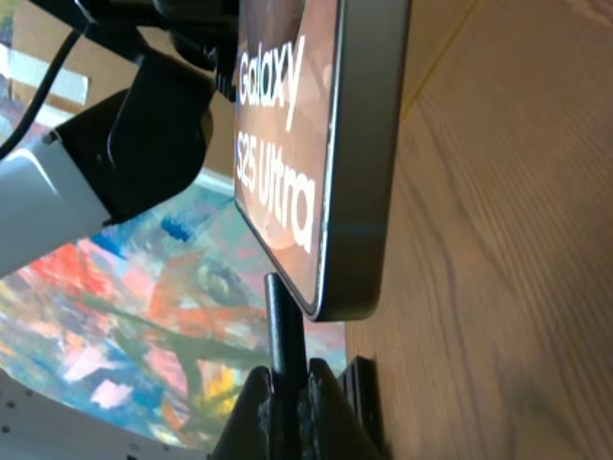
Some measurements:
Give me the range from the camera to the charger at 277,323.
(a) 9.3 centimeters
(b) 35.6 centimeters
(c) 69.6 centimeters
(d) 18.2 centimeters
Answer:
a
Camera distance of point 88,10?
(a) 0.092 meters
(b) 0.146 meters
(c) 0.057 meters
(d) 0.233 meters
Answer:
b
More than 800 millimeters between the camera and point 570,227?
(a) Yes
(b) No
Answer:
b
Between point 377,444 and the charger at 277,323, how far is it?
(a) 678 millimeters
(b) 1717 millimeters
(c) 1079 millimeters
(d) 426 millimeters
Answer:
d
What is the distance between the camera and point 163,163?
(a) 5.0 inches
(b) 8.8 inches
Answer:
b
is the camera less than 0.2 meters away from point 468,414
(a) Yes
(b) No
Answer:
b
